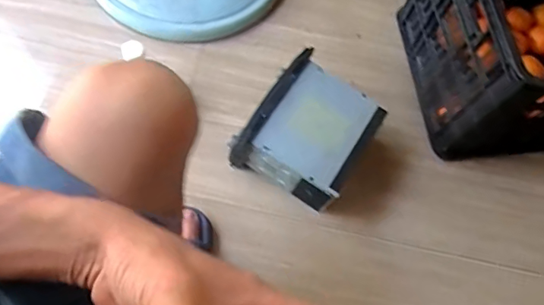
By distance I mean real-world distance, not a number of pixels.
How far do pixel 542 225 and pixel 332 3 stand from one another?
1.825 feet

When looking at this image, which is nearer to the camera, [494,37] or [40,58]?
[494,37]

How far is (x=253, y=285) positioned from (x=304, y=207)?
52.4 centimetres

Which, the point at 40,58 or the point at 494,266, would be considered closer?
the point at 494,266

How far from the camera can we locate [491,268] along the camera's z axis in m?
0.777

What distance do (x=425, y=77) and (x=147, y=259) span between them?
0.737 meters

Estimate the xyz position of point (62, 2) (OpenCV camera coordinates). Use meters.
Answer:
(-0.399, -0.286, 0.898)

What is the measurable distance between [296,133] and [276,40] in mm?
249

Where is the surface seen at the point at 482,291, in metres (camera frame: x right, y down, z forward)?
(0.341, 0.225, 0.762)

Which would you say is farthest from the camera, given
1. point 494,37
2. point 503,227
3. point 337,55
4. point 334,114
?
point 337,55

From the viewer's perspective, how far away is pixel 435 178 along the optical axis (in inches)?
32.08

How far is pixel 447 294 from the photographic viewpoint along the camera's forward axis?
0.754 m

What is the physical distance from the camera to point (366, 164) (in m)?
0.809

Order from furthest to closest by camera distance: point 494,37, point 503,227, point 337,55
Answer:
point 337,55, point 503,227, point 494,37

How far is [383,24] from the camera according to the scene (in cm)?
92.5

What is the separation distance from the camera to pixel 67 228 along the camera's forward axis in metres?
0.269

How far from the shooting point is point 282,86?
733 mm

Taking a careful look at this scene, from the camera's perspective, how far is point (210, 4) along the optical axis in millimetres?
876

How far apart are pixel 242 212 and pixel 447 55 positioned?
427mm

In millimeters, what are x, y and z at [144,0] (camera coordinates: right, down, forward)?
(-234, -280, 868)

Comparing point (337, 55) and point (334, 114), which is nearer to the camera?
point (334, 114)

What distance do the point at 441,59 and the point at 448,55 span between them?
0.083ft

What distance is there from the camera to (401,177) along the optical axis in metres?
0.807
